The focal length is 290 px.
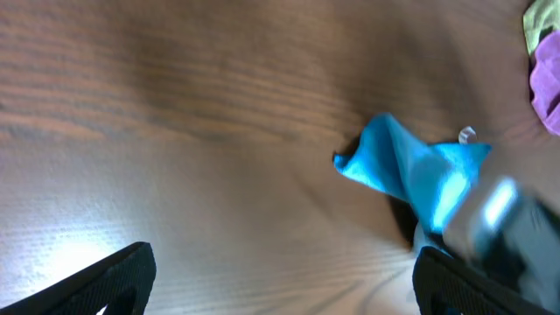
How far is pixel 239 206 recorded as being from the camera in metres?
0.284

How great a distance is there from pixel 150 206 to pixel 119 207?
0.024 meters

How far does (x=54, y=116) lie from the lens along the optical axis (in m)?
0.213

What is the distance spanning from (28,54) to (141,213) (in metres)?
0.144

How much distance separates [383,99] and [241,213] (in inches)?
8.89

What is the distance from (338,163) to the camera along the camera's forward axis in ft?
1.095

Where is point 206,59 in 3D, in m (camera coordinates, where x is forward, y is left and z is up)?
(0.260, 0.069, 0.090)

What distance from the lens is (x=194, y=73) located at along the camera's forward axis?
0.839 ft

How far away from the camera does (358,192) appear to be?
1.156ft

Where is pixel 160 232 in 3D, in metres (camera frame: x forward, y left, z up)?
(0.253, 0.109, -0.067)

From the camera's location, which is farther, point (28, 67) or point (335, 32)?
point (335, 32)

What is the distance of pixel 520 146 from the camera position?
0.522 m

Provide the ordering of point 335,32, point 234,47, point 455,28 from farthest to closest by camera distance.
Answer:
point 455,28 > point 335,32 > point 234,47

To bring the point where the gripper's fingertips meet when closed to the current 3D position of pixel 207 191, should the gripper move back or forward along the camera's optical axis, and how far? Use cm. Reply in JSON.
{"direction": "forward", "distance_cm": 17.4}

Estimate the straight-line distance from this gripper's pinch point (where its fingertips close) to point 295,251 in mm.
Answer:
234

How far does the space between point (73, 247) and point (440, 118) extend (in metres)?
0.459

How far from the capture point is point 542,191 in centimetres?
57.5

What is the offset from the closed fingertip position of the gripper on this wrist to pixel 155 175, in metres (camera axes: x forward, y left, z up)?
(0.152, 0.110, 0.018)

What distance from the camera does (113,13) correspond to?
224mm

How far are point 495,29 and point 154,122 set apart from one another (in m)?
0.538

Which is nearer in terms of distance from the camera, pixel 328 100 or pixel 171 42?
pixel 171 42

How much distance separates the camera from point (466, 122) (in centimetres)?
44.2

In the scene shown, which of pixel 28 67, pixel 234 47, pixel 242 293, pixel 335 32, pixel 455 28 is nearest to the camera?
pixel 28 67

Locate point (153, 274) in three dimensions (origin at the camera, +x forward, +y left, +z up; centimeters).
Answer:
(9.8, 4.5, -4.1)

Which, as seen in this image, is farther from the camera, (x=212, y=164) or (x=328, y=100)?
(x=328, y=100)

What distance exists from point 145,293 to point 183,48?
0.709 feet

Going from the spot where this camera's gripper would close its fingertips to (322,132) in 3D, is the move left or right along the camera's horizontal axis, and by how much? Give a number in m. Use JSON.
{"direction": "right", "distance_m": 0.046}
